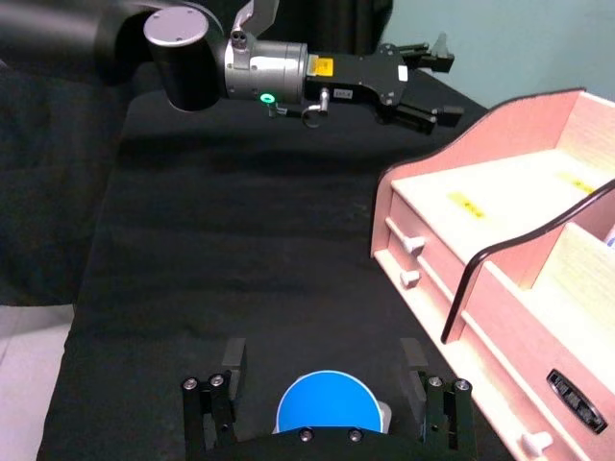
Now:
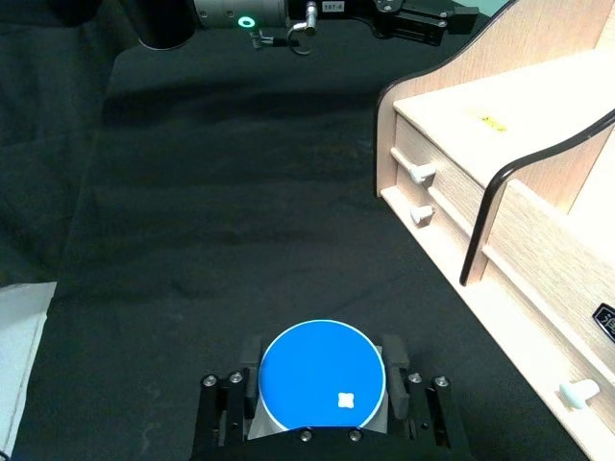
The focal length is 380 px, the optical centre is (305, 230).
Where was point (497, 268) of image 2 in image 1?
[472, 331]
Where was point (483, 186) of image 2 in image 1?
[464, 263]
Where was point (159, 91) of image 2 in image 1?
[171, 138]
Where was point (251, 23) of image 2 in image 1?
[271, 99]
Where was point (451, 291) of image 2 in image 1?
[433, 347]
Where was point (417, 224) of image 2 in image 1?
[406, 285]
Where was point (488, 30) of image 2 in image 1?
[471, 130]
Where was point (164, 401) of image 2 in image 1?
[177, 435]
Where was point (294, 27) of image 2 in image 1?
[309, 108]
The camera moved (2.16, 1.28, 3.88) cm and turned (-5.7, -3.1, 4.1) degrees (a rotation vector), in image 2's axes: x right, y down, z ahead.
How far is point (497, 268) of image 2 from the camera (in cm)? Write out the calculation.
In image 1: (472, 331)
Lens distortion: small
Without the rotation = (472, 331) rotated by (5.7, 3.1, -4.1) degrees = (499, 281)
Parallax in y = 281 - 268 = 13 px
Pixels from centre = 281 - 230 = 51 px
Depth = (focal length * move down - pixels from centre * move ahead) / parallax = (380 * 1.28 - 51 * 3.88) / 13 = (486.4 - 197.88) / 13 = 288.52 / 13 = 22.2 cm
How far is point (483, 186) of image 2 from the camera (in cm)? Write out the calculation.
In image 1: (464, 263)
Lens distortion: small
Without the rotation = (464, 263) rotated by (5.7, 3.1, -4.1) degrees = (489, 213)
Parallax in y = 213 - 186 = 27 px
Pixels from centre = 213 - 230 = -17 px
Depth = (focal length * move down - pixels from centre * move ahead) / parallax = (380 * 1.28 - (-17) * 3.88) / 27 = (486.4 - (-65.96)) / 27 = 552.36 / 27 = 20.5 cm
